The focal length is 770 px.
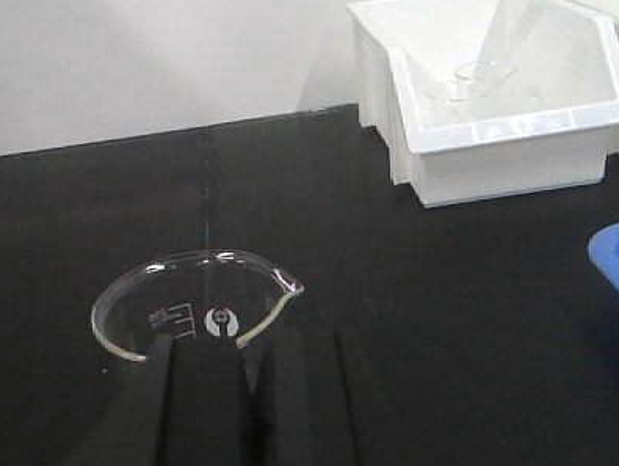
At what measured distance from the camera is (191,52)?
752 millimetres

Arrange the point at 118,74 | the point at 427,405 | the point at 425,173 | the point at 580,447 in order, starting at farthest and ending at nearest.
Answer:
the point at 118,74 > the point at 425,173 > the point at 427,405 > the point at 580,447

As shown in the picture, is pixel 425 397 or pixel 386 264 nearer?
pixel 425 397

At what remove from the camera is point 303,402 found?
0.310 ft

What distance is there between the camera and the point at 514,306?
0.45m

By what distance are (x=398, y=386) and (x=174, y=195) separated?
12.04 inches

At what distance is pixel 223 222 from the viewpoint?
22.80 inches

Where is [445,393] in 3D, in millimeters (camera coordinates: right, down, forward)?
(66, 78, 388)

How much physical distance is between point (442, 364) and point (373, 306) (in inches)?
2.59

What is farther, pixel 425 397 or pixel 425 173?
pixel 425 173

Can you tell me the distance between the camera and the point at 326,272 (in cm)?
49.8

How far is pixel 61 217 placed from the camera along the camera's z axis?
62.0 cm

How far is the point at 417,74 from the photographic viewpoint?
710 millimetres

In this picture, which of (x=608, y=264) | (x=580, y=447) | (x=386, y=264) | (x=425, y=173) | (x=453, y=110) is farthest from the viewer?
(x=453, y=110)

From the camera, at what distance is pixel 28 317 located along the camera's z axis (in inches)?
19.21

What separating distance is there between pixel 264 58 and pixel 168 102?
10.7 cm

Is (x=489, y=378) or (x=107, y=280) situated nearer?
(x=489, y=378)

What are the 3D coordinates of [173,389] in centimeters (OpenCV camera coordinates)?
(-1.7, 2.0, 9.7)

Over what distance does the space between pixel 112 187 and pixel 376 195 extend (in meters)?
0.24

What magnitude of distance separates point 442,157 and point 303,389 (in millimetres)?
453

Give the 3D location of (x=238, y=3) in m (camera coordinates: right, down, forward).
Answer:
(-0.069, -0.224, 0.738)

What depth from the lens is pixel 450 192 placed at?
55.4cm

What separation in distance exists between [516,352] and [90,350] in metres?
0.24
